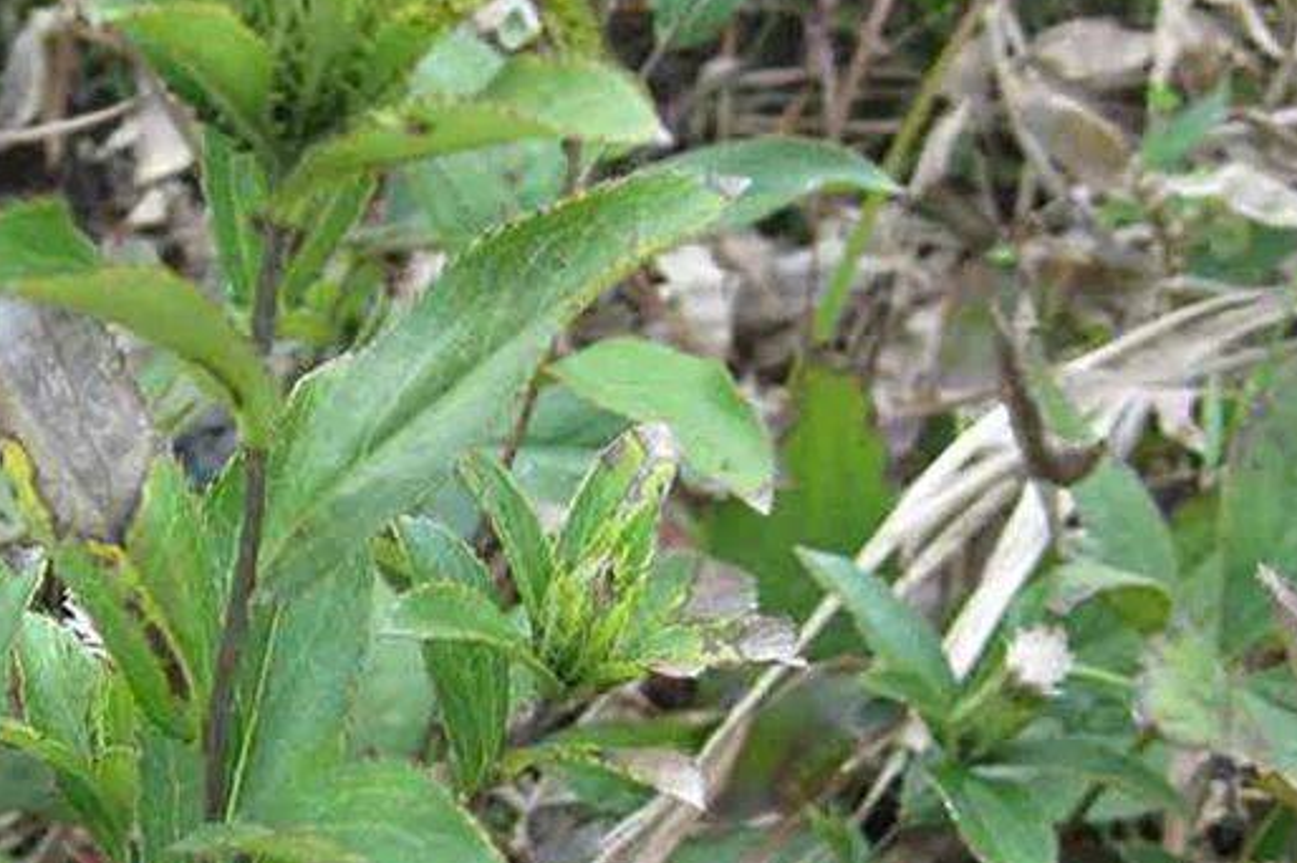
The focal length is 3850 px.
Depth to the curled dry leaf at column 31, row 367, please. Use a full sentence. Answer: The curled dry leaf at column 31, row 367 lies at roughly 14.9 inches from the camera.
